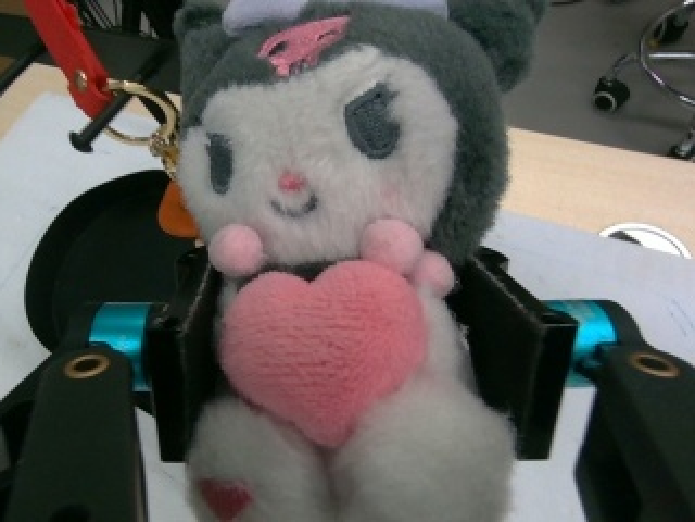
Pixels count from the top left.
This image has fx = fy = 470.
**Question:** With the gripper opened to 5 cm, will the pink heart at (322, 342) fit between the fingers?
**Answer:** yes

